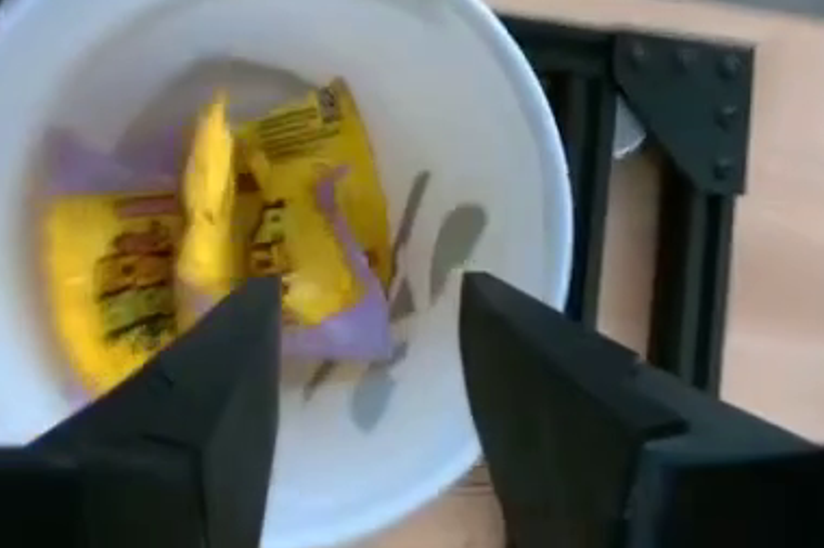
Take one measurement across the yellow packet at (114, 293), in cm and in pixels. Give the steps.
True size ≈ 3.2 cm
Edge pixels: (48, 293), (172, 293)
Size in the image = 172 - 48 = 124 px
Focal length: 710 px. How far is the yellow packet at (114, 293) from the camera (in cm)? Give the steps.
Depth = focal length · true size / size in the image = 710 · 3.2 / 124 = 18.3 cm
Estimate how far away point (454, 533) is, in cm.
27.9
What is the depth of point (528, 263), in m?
0.177
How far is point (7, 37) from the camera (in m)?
0.151
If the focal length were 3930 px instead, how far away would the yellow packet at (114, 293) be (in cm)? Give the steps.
Depth = focal length · true size / size in the image = 3930 · 3.2 / 124 = 101.4 cm
